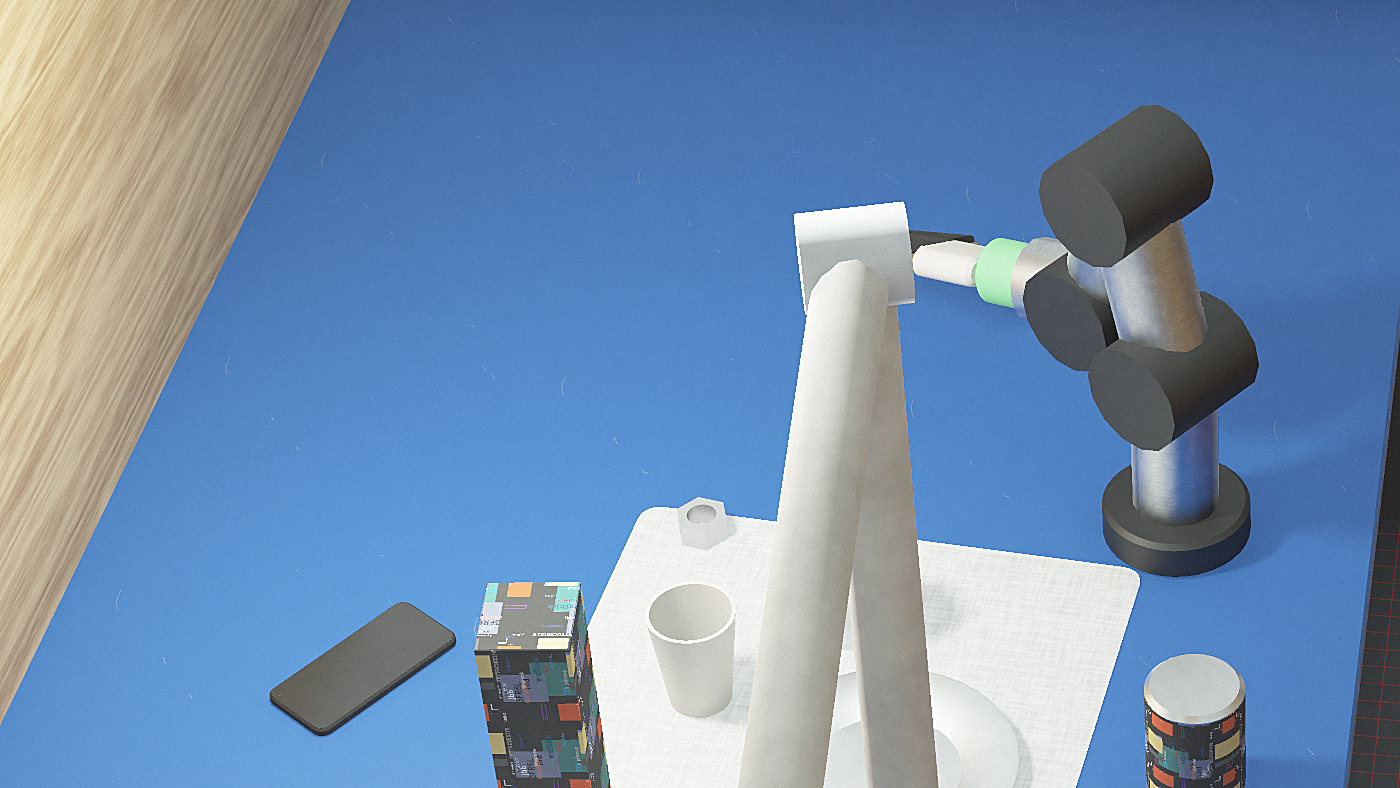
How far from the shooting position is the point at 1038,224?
3.519 metres

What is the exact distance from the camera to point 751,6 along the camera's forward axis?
383.2 centimetres

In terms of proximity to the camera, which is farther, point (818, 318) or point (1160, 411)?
point (1160, 411)

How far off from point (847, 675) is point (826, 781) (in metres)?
0.106

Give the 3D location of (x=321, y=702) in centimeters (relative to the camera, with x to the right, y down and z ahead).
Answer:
(-29.9, 24.4, 311.0)

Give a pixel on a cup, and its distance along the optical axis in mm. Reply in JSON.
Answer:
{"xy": [694, 645], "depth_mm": 3006}

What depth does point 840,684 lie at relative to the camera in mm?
3063

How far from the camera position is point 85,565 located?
10.752 feet

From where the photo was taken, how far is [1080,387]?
3.338 m

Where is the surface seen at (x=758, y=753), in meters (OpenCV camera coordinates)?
(0.032, 0.195, 2.140)

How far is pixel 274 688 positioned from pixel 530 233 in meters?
0.617

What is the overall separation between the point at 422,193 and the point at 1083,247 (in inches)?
33.24

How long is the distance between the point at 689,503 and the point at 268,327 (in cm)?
48.6

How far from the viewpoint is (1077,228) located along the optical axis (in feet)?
9.837

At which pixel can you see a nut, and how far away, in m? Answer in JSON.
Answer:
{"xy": [701, 531], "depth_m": 3.207}

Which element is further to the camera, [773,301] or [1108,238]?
[773,301]

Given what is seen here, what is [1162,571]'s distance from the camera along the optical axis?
3.138m

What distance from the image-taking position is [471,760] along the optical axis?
305.6cm

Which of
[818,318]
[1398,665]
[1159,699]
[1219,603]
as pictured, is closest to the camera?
[818,318]
